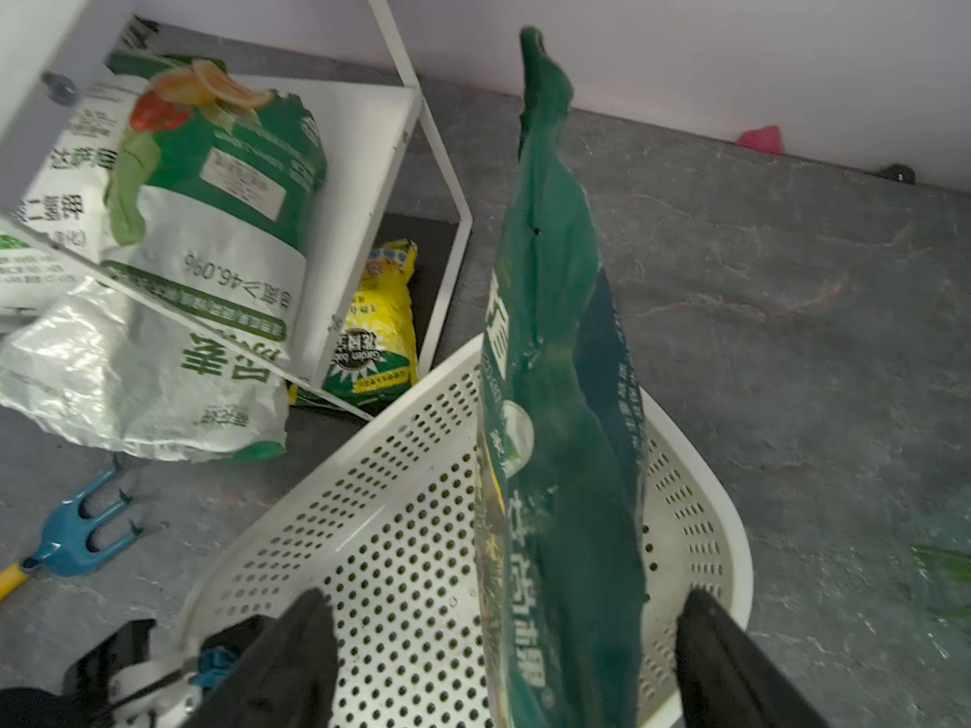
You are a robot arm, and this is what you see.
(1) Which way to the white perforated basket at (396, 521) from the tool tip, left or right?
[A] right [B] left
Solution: [B]
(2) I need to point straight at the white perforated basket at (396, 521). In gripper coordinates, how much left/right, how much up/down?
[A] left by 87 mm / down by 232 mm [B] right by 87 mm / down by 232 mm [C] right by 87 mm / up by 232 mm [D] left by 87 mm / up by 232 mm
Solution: [A]
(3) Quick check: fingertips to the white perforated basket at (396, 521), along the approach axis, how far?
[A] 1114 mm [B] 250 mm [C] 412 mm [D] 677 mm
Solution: [B]
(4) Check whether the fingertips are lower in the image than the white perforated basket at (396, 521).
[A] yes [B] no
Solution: [A]
